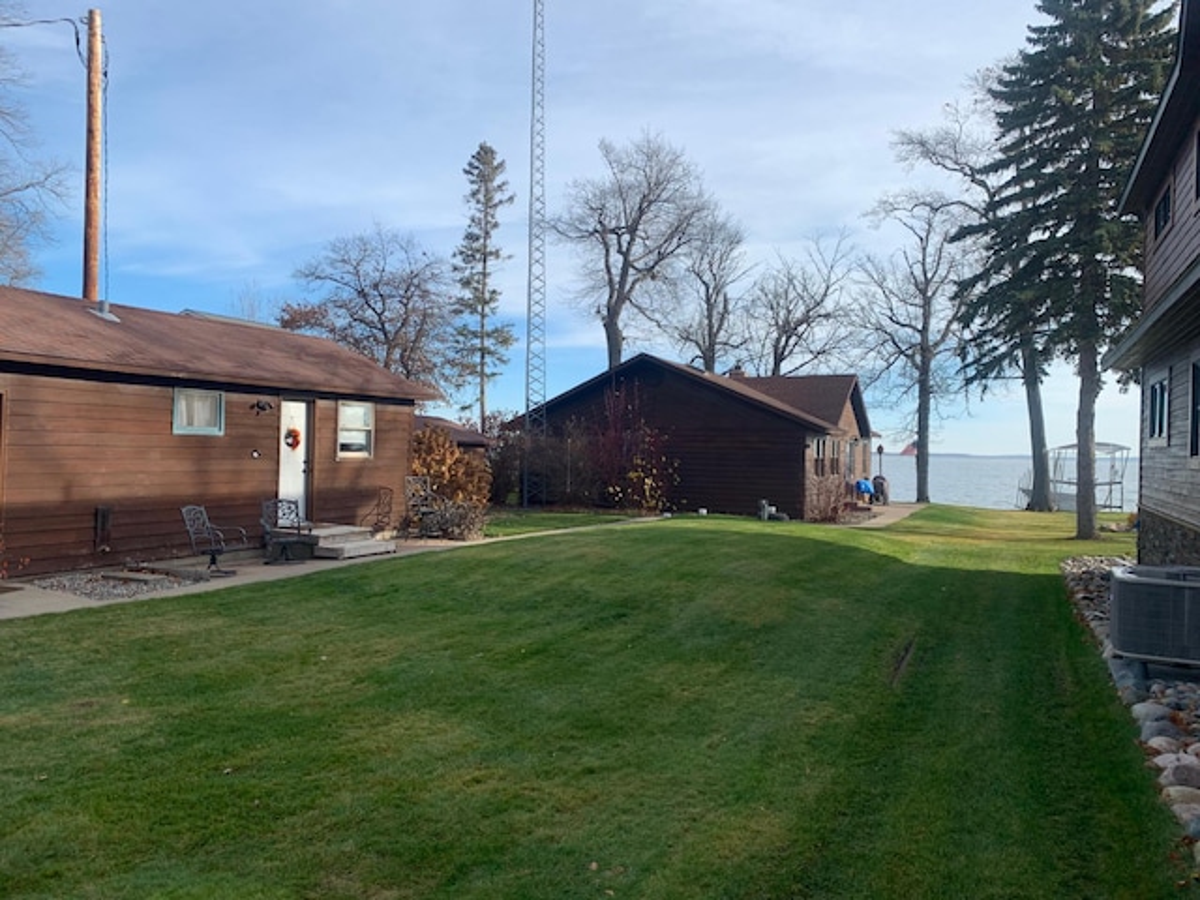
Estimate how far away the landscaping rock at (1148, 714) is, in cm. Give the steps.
Edges: (1132, 716), (1169, 708)
Real size ≈ 25.6 cm
Size in pixels = √((1169 - 1132)² + (716 - 708)²) = 38 px
Focal length ≈ 870 px
Distance from the camera = focal length × real size / size in pixels = 870 × 25.6 / 38 = 586.1 cm
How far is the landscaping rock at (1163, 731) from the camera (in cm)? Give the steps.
Edges: (1140, 732), (1181, 730)
Real size ≈ 26.3 cm
Size in pixels = √((1181 - 1140)² + (732 - 730)²) = 41 px
Distance from the camera = focal length × real size / size in pixels = 870 × 26.3 / 41 = 558.1 cm
